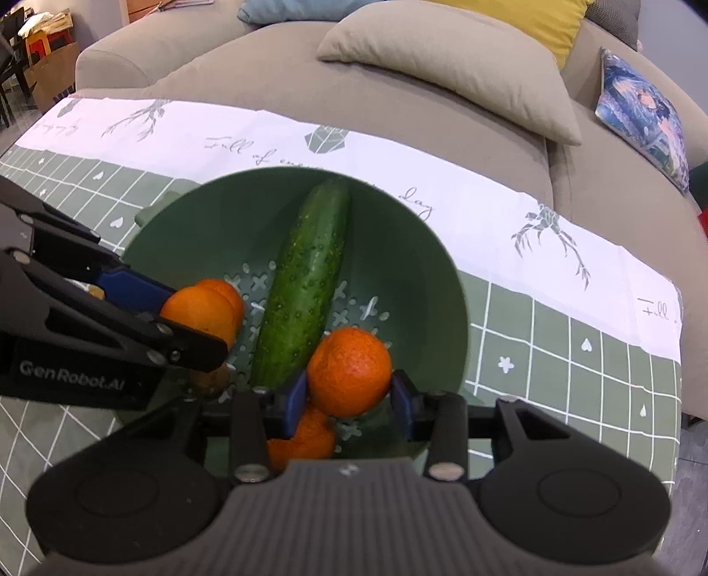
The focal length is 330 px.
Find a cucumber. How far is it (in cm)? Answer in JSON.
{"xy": [298, 302], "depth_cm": 18.4}
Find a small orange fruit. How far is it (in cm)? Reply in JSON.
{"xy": [350, 364], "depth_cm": 13.8}
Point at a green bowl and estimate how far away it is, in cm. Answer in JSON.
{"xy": [399, 285], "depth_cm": 22.5}
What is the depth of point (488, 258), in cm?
29.7
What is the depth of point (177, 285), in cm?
20.8
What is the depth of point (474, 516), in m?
0.041
